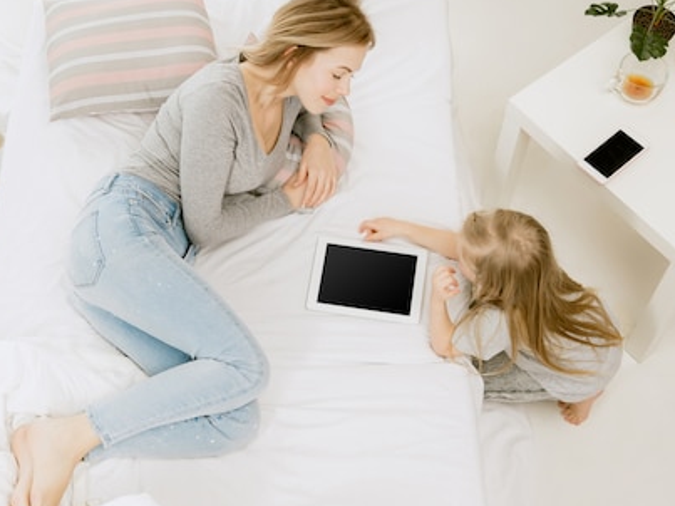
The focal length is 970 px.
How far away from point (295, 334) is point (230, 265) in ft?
0.67

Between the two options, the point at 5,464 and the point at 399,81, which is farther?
the point at 399,81

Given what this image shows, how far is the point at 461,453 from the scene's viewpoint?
5.65ft

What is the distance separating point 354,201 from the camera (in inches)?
79.5

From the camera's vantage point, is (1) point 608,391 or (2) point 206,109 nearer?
(2) point 206,109

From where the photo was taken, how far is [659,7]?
83.9 inches

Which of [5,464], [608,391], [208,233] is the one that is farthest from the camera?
[608,391]

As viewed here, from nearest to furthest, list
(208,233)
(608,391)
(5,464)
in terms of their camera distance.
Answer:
(5,464) < (208,233) < (608,391)

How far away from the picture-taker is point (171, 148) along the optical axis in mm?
1879

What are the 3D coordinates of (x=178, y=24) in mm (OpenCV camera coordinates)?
(-347, -500, 2084)

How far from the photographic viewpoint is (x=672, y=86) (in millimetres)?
2194

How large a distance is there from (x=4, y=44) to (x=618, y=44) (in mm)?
1648

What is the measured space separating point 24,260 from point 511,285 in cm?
95

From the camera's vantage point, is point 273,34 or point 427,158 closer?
point 273,34

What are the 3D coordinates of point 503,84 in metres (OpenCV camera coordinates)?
(0.46, -0.47, 2.71)

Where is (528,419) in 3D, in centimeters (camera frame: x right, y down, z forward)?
(41, 36, 215)

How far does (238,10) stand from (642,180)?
993mm

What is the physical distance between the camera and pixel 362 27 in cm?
175

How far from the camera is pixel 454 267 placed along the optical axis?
1935 millimetres

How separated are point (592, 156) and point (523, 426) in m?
0.59

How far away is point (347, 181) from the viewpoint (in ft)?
6.71

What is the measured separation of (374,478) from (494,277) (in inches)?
16.8

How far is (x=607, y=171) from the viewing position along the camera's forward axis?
2.05 metres
